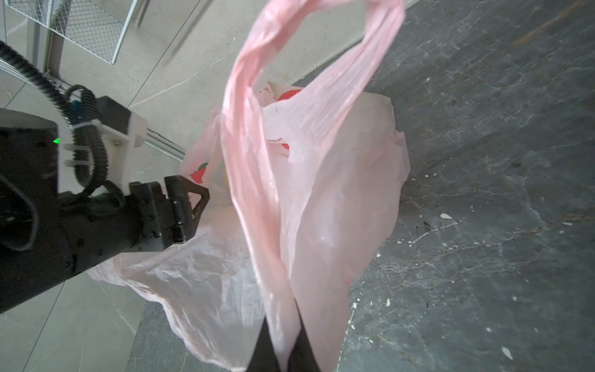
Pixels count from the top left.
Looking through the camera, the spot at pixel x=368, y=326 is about 8.8 in away.
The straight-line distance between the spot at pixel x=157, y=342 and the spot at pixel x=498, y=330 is 23.6 in.
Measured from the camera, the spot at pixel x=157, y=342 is 18.7 in away.
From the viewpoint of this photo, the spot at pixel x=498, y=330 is 6.5 in away.
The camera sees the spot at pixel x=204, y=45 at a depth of 18.4 in.
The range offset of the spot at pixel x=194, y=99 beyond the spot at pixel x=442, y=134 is 14.1 in.
